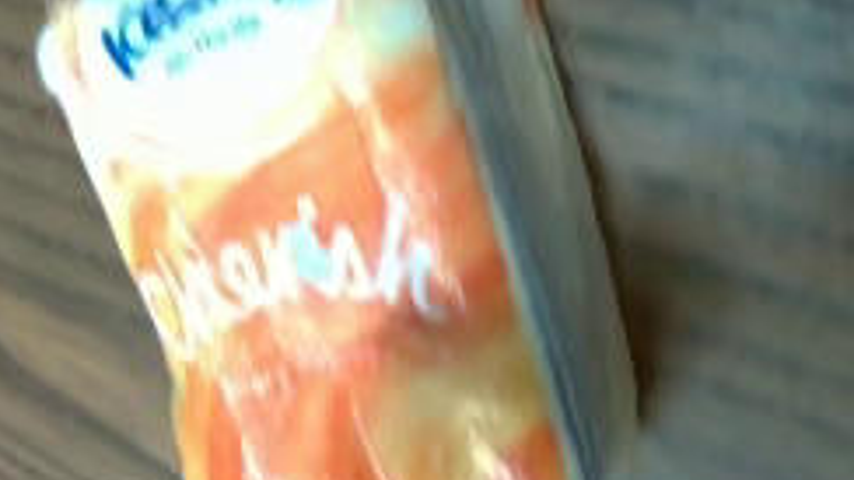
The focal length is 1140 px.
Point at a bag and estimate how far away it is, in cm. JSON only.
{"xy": [299, 68], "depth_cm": 11.7}
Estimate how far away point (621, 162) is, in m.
0.138
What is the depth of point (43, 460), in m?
0.179
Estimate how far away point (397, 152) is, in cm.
11.5
